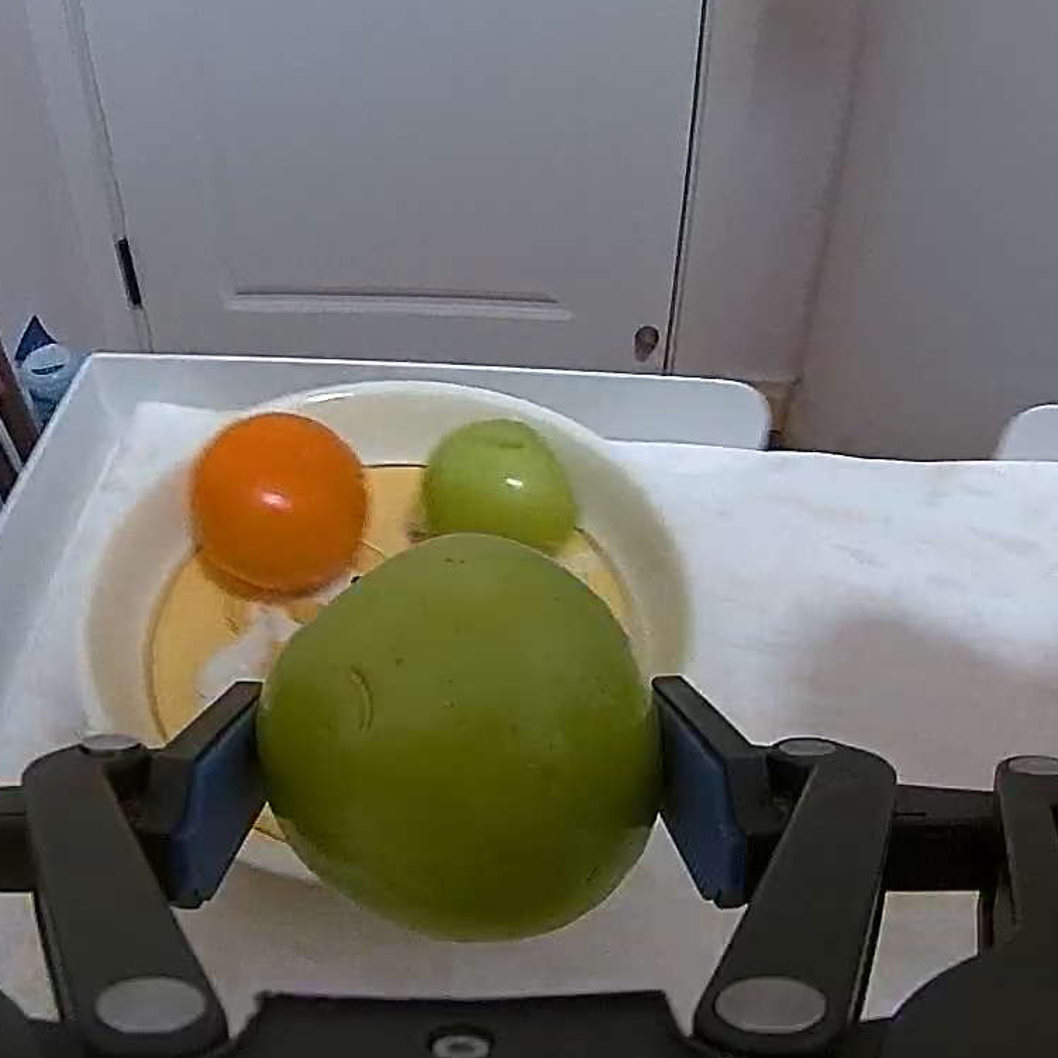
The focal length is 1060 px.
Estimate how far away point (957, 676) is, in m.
0.336
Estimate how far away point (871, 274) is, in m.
1.122
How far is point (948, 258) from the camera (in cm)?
89.0
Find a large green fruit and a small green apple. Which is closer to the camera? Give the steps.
Large green fruit: pixel (455, 738), depth: about 11.6 cm
Small green apple: pixel (500, 481), depth: about 33.9 cm
Comparison: 11.6 < 33.9
Closer to the camera: large green fruit
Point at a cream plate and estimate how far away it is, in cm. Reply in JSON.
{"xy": [638, 534], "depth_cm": 35.7}
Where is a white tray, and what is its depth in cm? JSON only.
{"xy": [11, 562], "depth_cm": 34.0}
